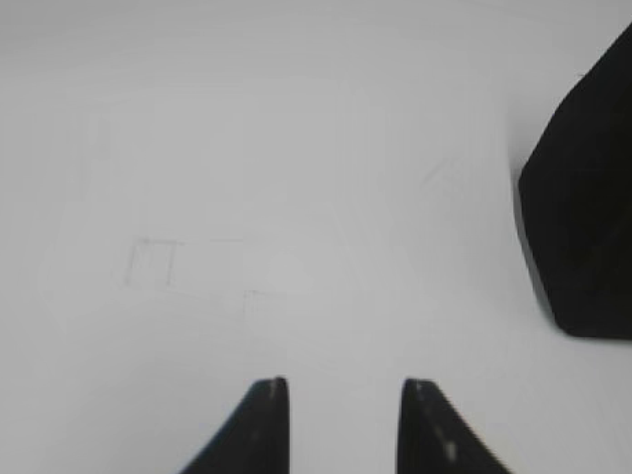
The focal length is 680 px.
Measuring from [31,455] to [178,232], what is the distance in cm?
13.3

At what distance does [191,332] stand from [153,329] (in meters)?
0.018

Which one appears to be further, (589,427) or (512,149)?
(512,149)

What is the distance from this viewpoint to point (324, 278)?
0.355m

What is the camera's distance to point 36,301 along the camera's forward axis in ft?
1.099

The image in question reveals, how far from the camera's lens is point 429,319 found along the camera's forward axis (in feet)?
1.124

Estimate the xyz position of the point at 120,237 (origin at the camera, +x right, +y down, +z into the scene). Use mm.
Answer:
(-104, 0, 365)

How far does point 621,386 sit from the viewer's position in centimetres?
32.5

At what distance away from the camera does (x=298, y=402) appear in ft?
1.009

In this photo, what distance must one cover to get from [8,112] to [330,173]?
0.202 meters

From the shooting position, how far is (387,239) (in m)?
0.376

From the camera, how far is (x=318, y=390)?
0.313 m

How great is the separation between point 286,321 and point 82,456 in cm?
10.9

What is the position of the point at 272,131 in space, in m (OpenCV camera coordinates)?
(-0.028, -0.067, 0.432)

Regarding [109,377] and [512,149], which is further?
[512,149]

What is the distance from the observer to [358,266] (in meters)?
0.362

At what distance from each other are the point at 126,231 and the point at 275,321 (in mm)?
99

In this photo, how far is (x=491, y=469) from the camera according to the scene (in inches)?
3.43

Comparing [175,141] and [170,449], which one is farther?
[175,141]

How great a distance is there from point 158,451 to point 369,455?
90mm

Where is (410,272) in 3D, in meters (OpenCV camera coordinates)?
(0.051, 0.019, 0.361)
